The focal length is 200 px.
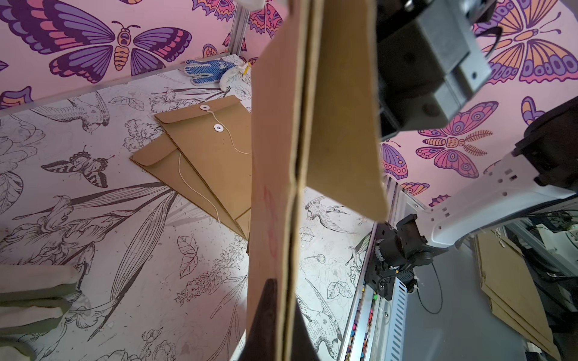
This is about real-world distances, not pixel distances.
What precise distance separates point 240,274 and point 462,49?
390 millimetres

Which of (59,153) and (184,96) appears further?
(184,96)

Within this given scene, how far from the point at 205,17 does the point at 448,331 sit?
1025 mm

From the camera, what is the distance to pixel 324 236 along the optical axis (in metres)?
0.492

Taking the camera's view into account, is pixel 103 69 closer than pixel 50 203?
No

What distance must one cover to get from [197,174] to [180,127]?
12.5 centimetres

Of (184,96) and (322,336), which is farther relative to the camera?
(184,96)

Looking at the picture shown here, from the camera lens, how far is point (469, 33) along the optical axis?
0.280 feet

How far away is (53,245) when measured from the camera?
0.951 feet

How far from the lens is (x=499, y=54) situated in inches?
17.94

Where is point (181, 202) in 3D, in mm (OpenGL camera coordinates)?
(-191, -47, -396)

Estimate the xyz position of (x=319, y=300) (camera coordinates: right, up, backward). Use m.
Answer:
(0.080, -0.232, -0.407)

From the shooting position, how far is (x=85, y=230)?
31.4 centimetres

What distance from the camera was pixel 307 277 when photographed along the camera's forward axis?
422 mm

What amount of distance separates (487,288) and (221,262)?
787 millimetres

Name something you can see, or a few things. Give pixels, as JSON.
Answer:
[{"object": "bag", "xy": [275, 156]}]

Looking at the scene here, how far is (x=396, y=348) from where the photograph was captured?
1.372 feet

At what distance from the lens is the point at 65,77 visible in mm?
418
